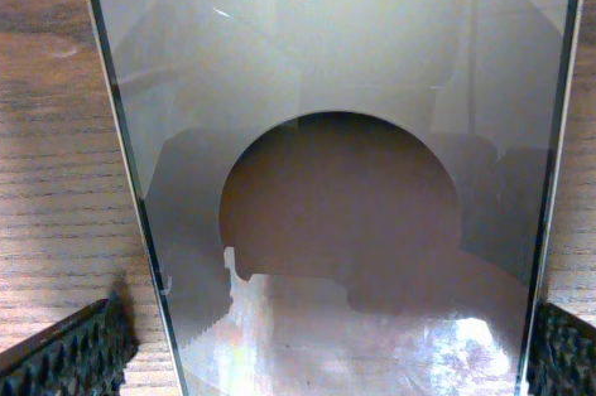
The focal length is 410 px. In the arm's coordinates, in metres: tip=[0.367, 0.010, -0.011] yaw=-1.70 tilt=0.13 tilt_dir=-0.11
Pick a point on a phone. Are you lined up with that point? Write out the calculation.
Phone: at (339, 82)
Where the gripper would land: (333, 324)
Gap right in the image ~ 0.000 m
Gap up in the image ~ 0.056 m
Image right, in the arm's axes = (cos(yaw), sin(yaw)) = (cos(-1.70), sin(-1.70)) = (-0.129, -0.992)
Image up, in the arm's axes = (-sin(yaw), cos(yaw)) = (0.992, -0.129)
Move = gap right * image right + gap up * image up = 0.000 * (-0.129, -0.992) + 0.056 * (0.992, -0.129) = (0.056, -0.007) m
Goal = tip + move = (0.367, 0.010) + (0.056, -0.007) = (0.423, 0.003) m
Length of the move = sqrt(0.056**2 + (-0.007)**2) = 0.056 m
Lined up (within 0.02 m)? 0.056 >= 0.02, so no
